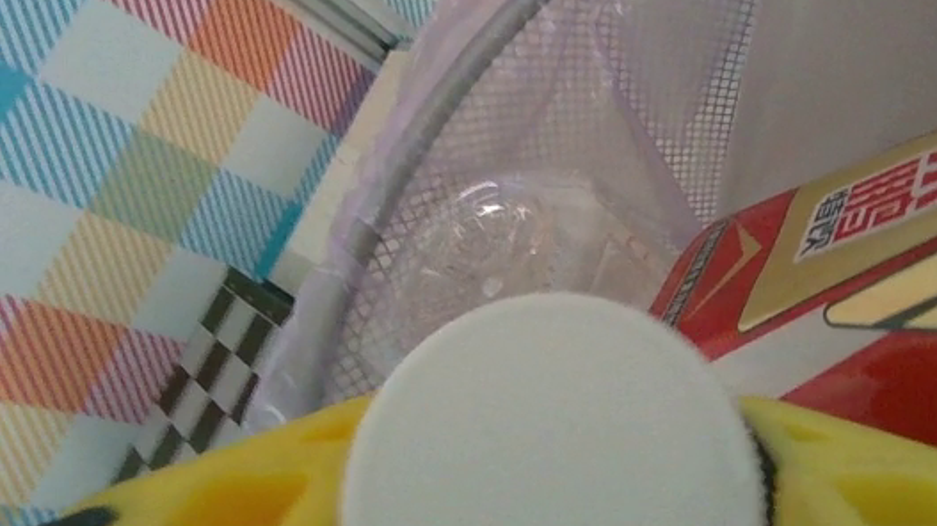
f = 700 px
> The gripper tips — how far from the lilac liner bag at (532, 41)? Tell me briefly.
Around 9.9cm, I'd say.
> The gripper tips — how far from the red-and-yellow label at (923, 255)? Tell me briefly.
Around 5.3cm, I'd say.
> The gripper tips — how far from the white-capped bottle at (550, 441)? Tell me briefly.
Around 3.0cm, I'd say.
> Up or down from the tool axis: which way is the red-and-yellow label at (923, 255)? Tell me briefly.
It's up in the gripper's frame.
